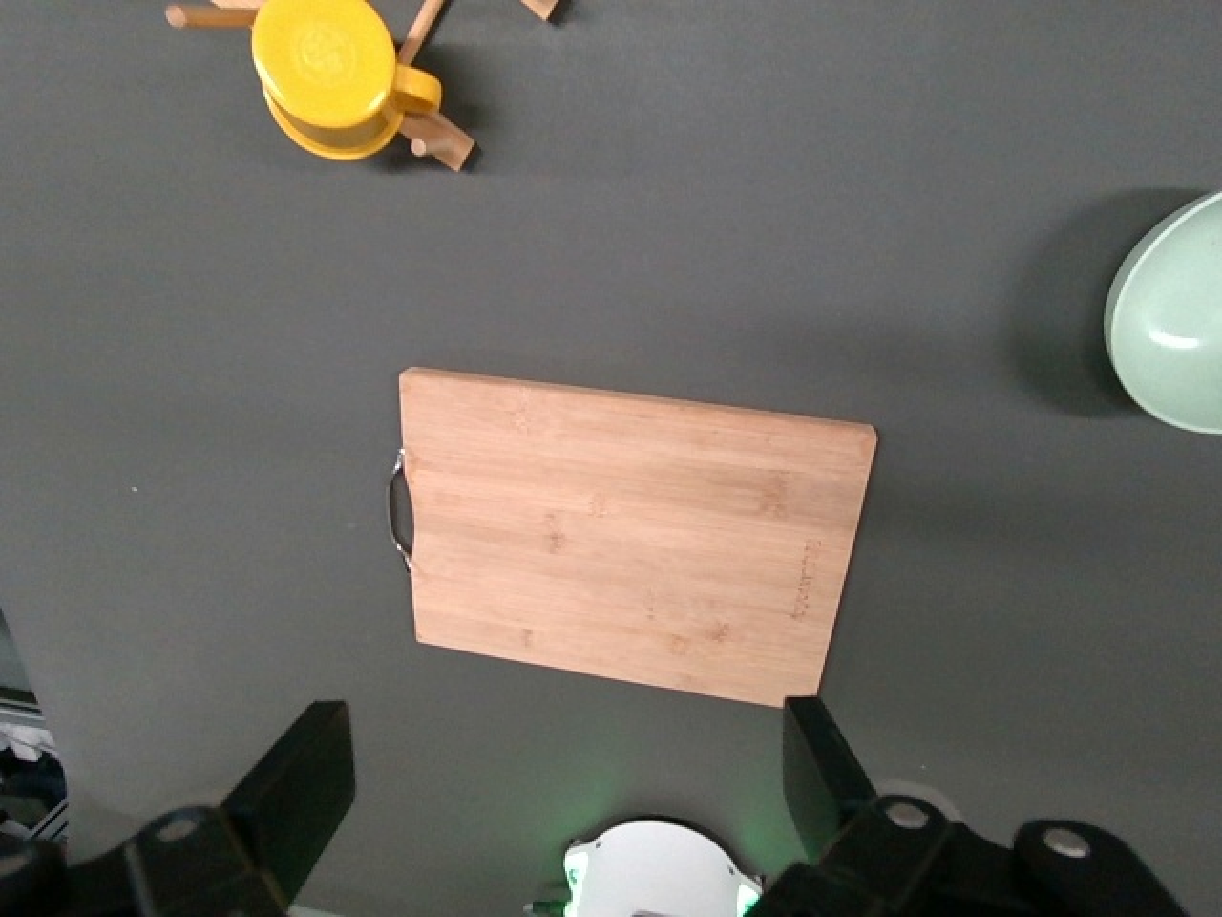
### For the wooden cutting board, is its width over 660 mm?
no

